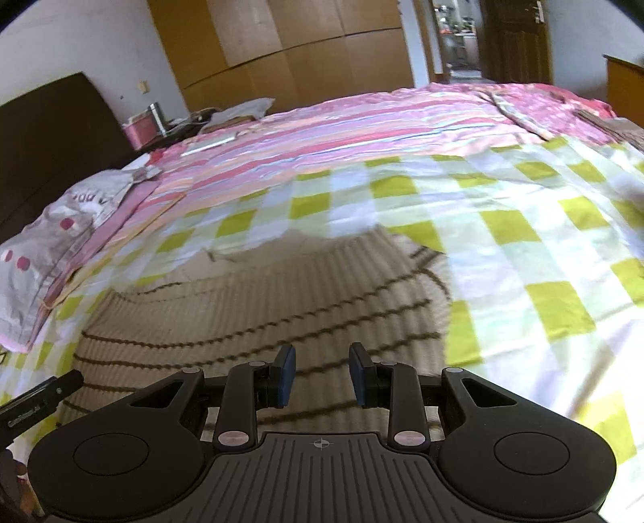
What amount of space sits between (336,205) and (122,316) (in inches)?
11.58

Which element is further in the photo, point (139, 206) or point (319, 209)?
point (139, 206)

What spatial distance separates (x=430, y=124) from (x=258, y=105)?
3.385 ft

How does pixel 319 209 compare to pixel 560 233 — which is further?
pixel 319 209

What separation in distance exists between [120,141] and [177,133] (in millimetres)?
298

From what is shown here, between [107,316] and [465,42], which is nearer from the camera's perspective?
[107,316]

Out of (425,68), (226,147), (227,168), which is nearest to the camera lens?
(227,168)

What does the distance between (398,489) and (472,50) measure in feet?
19.39

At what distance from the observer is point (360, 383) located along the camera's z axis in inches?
3.83

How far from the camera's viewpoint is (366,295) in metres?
0.23

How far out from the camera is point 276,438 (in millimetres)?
57

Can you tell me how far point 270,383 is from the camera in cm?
9.1

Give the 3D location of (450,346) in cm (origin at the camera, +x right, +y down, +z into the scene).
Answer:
(9.2, 4.9, 19.9)

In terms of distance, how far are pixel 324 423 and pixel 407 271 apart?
0.425 ft

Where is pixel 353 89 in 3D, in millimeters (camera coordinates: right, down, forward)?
(216, -1337, 1812)

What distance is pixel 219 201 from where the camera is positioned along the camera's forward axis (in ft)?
1.71

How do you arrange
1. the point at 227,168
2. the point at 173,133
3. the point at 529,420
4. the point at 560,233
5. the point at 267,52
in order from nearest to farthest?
the point at 529,420 → the point at 560,233 → the point at 227,168 → the point at 173,133 → the point at 267,52

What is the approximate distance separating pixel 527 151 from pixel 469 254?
0.993ft

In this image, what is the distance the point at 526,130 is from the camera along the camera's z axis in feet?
1.50

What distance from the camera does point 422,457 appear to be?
0.165 feet

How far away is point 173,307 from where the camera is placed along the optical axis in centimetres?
29.4

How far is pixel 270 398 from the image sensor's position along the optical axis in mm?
91

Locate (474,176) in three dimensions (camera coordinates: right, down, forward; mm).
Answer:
(205, -137, 352)
